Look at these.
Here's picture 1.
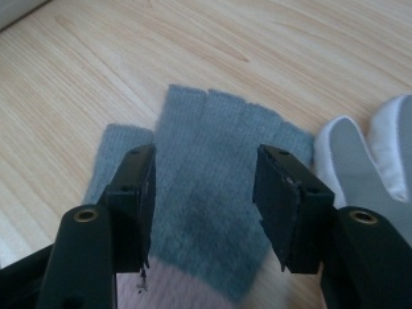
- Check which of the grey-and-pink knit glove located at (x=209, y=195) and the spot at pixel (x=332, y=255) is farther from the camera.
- The grey-and-pink knit glove located at (x=209, y=195) is deeper.
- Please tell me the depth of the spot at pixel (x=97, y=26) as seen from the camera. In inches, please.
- 8.3 inches, roughly.
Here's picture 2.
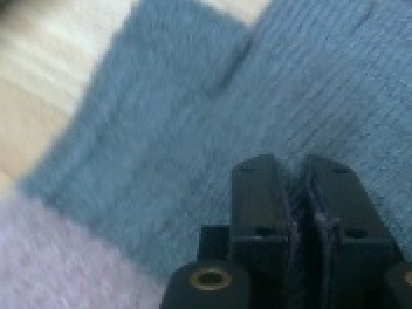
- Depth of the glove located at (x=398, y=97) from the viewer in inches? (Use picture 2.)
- 4.2 inches from the camera.
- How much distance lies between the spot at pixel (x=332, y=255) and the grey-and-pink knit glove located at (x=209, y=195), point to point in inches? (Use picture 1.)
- Around 3.1 inches.
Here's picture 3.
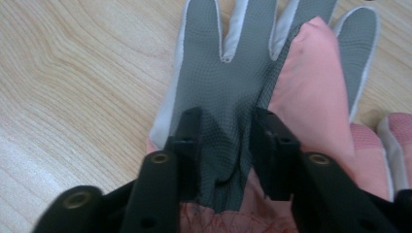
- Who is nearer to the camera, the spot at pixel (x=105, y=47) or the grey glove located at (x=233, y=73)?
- Looks like the grey glove located at (x=233, y=73).
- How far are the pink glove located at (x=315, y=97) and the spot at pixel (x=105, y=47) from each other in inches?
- 4.9 inches or so.
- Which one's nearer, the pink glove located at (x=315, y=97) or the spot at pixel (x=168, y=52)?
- The pink glove located at (x=315, y=97), it seems.
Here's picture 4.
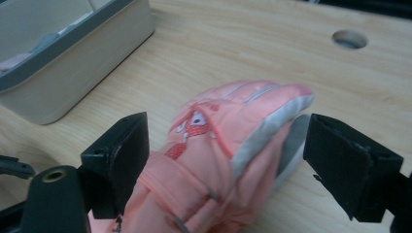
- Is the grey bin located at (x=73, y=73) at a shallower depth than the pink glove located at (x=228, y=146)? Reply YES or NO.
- NO.
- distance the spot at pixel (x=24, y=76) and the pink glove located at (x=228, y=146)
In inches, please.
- Roughly 8.9 inches in a straight line.
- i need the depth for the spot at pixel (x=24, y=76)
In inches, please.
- That's 8.6 inches.
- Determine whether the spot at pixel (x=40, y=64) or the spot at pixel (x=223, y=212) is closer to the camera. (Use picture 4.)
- That would be the spot at pixel (x=223, y=212).
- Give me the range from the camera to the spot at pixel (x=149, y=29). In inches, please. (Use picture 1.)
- Maybe 8.4 inches.
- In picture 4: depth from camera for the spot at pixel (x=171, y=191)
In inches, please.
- Depth: 4.8 inches.
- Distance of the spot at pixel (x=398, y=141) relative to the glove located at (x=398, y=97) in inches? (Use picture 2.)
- It's about 0.4 inches.
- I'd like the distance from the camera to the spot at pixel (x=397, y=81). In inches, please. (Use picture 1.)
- Looks like 8.0 inches.
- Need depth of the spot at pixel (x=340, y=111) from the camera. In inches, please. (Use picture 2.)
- Somewhere near 4.2 inches.
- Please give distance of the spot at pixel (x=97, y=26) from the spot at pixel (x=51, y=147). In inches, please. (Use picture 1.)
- Estimated: 4.2 inches.
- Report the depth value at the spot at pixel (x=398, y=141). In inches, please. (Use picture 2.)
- Maybe 4.1 inches.
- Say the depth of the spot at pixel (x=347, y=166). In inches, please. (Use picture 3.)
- 3.4 inches from the camera.
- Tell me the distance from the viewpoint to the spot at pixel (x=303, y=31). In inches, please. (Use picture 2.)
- Somewhere near 4.6 inches.
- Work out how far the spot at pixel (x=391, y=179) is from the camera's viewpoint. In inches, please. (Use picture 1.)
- The depth is 5.5 inches.
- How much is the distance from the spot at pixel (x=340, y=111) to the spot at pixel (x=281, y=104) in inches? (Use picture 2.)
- Estimated: 0.5 inches.
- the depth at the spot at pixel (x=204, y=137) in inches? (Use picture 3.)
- 3.5 inches, roughly.
